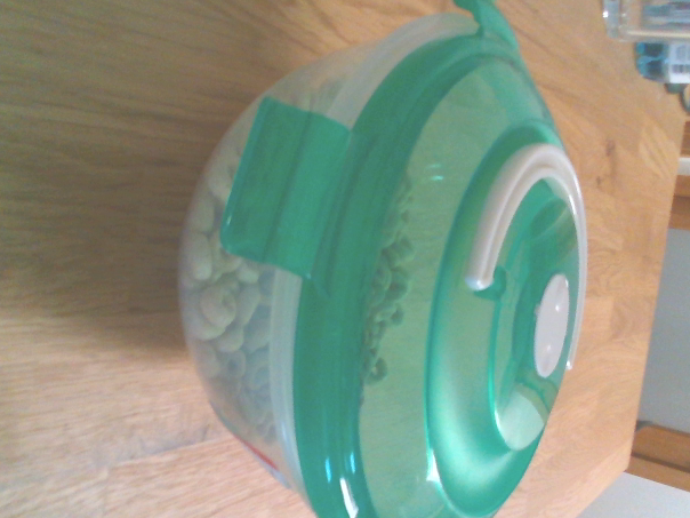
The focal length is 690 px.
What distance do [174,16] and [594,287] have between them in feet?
1.801

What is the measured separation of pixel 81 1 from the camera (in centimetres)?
20.4

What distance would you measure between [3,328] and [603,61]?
1.784ft

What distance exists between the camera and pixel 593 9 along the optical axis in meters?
0.555

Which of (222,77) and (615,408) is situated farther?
(615,408)

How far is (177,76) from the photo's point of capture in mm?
235

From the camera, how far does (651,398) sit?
206.5cm

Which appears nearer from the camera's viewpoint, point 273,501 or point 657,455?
point 273,501

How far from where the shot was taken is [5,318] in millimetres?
201

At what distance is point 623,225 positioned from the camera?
2.413 ft

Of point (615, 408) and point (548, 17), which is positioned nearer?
point (548, 17)

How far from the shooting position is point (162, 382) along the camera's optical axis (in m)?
0.252

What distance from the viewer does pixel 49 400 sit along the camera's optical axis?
217 millimetres

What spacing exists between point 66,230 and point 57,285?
1.7cm

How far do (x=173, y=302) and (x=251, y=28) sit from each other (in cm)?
10.6

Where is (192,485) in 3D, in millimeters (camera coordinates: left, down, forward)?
(59, 88, 273)

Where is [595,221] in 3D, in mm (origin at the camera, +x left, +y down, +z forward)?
(-232, -35, 645)

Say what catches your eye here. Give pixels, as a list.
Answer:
- container (235,324)
- lid (481,312)
